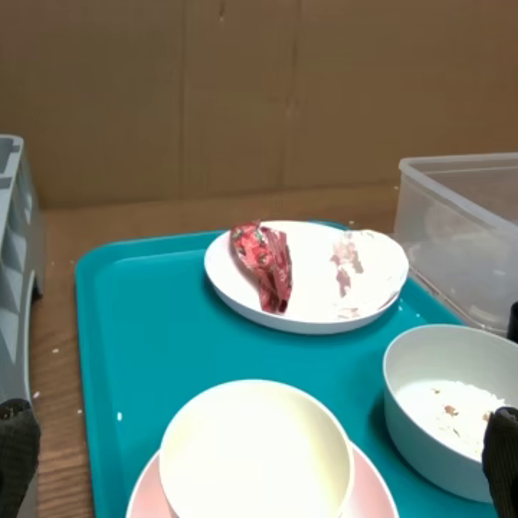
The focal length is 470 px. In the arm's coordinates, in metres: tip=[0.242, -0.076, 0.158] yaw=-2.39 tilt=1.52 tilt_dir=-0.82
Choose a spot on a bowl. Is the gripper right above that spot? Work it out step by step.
Bowl: pixel (439, 353)
Spot straight below the gripper: below the picture
Offset right in the picture ≈ 0.138 m
Offset up in the picture ≈ 0.195 m
Picture right, in the arm's axes = (cos(yaw), sin(yaw)) = (cos(-2.39), sin(-2.39)) = (-0.731, -0.683)
Picture up, in the arm's axes = (-sin(yaw), cos(yaw)) = (0.683, -0.731)
Move = offset right × picture right + offset up × picture up = 0.138 × (-0.731, -0.683) + 0.195 × (0.683, -0.731) = (0.032, -0.237) m
Target = tip + move = (0.242, -0.076) + (0.032, -0.237) = (0.274, -0.313) m
Length of the move = √(0.032² + (-0.237)²) = 0.239 m
Lined up (within 0.02 m)? 0.239 ≥ 0.02, so no
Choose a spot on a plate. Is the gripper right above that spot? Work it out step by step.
Plate: pixel (369, 484)
Spot straight below the gripper: below the picture
Offset right in the picture ≈ 0.062 m
Offset up in the picture ≈ 0.078 m
Picture right, in the arm's axes = (cos(yaw), sin(yaw)) = (cos(-2.39), sin(-2.39)) = (-0.731, -0.683)
Picture up, in the arm's axes = (-sin(yaw), cos(yaw)) = (0.683, -0.731)
Move = offset right × picture right + offset up × picture up = 0.062 × (-0.731, -0.683) + 0.078 × (0.683, -0.731) = (0.008, -0.099) m
Target = tip + move = (0.242, -0.076) + (0.008, -0.099) = (0.250, -0.175) m
Length of the move = √(0.008² + (-0.099)²) = 0.099 m
Lined up (within 0.02 m)? 0.099 ≥ 0.02, so no
